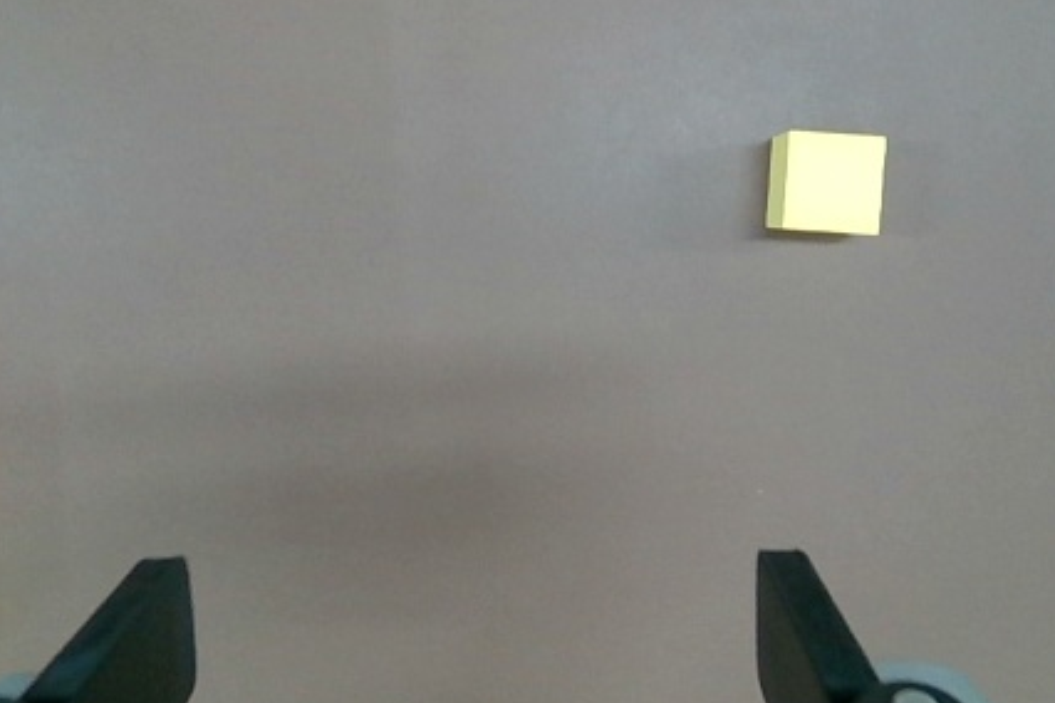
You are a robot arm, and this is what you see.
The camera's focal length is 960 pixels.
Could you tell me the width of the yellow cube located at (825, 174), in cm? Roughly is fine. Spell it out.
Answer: seven centimetres
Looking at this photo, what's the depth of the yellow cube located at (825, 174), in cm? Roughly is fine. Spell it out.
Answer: sixty centimetres
